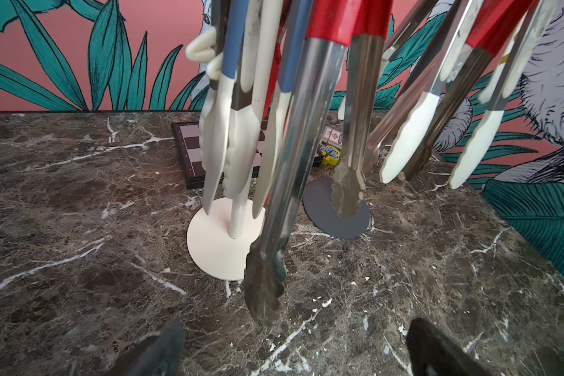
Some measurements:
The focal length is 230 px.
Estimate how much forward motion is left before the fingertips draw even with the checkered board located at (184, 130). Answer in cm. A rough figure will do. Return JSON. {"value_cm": 39}
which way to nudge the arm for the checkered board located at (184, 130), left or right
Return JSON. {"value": "left"}
